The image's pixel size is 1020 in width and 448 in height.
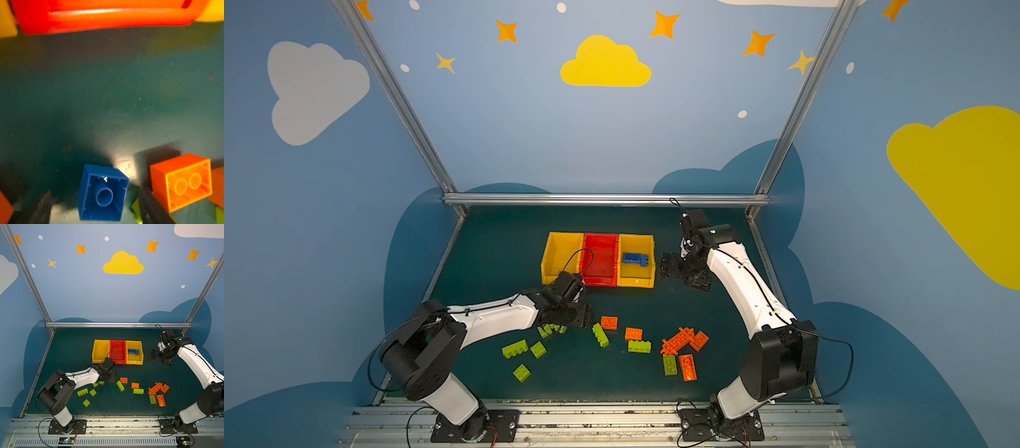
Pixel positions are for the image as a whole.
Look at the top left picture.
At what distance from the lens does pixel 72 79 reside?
0.099 m

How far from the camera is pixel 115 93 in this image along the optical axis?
4.48 inches

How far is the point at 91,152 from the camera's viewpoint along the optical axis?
0.343 ft

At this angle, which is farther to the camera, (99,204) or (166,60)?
(166,60)

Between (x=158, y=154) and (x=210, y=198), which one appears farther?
(x=210, y=198)

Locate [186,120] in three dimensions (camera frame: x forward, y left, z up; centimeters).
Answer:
(14.4, -7.5, -0.9)

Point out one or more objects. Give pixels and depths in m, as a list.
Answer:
- small blue brick [103, 192]: 0.096 m

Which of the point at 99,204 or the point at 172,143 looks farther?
the point at 172,143

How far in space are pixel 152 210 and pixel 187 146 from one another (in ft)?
0.312

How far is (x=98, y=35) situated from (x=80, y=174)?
10.9 centimetres

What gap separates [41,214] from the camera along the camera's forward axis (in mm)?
62

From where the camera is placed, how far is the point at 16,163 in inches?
3.22

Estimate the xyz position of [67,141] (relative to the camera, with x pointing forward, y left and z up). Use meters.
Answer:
(0.097, 0.037, -0.022)

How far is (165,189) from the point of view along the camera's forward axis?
11.0cm

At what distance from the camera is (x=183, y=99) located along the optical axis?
143 millimetres

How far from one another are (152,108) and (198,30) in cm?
9.1

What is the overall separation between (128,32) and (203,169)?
0.444 feet

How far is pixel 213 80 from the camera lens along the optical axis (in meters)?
0.159
